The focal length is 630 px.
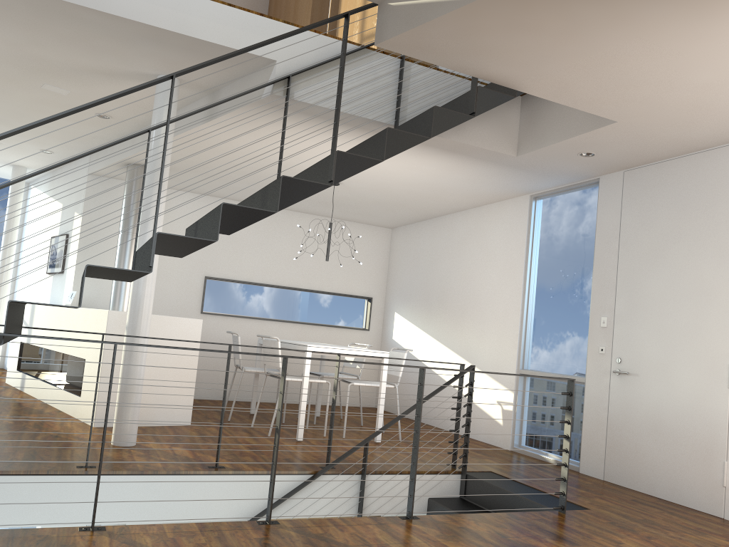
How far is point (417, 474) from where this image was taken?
4081mm

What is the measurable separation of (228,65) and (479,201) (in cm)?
285

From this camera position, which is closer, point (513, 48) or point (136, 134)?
point (513, 48)

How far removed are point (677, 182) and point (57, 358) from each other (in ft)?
16.5

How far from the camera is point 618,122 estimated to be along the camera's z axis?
3660 mm

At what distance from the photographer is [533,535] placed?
288cm

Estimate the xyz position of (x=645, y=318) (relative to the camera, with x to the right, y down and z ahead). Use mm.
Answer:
(1876, 187, 4215)

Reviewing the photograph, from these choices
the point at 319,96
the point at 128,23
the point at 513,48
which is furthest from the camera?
the point at 319,96

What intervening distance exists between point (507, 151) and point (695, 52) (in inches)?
68.4

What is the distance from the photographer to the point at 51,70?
168 inches

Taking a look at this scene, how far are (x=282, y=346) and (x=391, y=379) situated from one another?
2331mm

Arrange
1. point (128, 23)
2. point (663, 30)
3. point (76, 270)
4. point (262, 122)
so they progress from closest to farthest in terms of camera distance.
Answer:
1. point (663, 30)
2. point (128, 23)
3. point (262, 122)
4. point (76, 270)

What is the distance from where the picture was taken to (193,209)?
22.4ft

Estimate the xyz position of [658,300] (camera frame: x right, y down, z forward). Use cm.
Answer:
(193, 7, 414)

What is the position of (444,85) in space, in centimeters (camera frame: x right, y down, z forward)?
(54, -138, 424)

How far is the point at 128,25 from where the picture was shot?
3.48 meters

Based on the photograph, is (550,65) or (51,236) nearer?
(550,65)

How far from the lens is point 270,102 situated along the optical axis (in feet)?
12.2

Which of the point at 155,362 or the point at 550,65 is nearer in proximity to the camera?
the point at 550,65

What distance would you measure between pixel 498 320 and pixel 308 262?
258 centimetres

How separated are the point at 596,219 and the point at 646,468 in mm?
1816

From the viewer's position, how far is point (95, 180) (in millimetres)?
6410

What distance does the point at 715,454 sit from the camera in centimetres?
366
